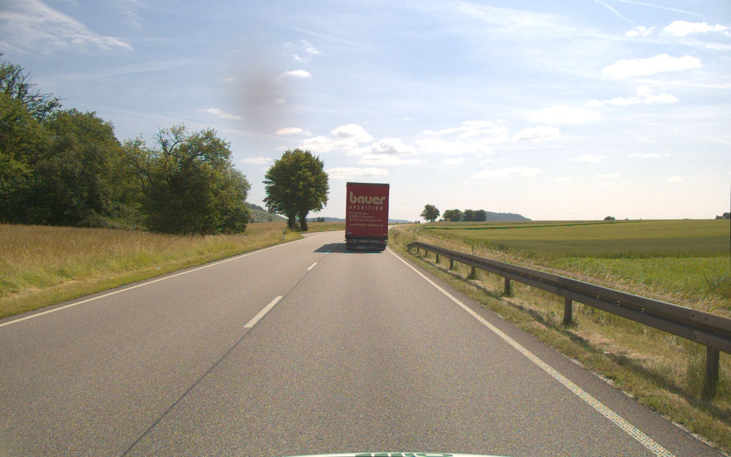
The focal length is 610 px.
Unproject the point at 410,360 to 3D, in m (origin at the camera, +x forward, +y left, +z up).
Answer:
(7.18, -0.46, -1.51)

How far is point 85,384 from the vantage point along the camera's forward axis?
5.89 meters

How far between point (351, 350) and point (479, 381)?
6.45ft

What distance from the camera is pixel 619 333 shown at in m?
9.54

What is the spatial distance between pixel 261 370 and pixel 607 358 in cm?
387

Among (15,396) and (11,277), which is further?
(11,277)

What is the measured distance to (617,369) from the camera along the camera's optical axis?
660 centimetres

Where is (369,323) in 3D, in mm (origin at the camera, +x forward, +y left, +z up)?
(9808, 38, -1492)

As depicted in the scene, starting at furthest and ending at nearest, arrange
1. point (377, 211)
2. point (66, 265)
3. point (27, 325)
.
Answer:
point (377, 211) → point (66, 265) → point (27, 325)

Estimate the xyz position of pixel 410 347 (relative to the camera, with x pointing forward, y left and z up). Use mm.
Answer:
(7823, -504, -1481)

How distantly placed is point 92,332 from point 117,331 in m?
0.34

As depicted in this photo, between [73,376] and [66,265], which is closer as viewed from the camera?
[73,376]

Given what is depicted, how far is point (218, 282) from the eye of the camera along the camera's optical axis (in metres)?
16.5

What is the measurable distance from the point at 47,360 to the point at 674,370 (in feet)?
22.2

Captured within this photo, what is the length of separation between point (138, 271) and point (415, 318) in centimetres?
1250

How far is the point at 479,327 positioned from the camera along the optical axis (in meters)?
9.58

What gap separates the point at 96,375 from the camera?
6.28 m

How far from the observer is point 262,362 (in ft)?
22.6

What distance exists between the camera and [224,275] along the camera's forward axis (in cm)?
1866

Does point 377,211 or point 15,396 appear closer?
point 15,396

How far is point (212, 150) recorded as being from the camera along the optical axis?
153ft

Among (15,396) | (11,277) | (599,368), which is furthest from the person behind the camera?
(11,277)

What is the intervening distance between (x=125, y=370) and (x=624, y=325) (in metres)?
8.23
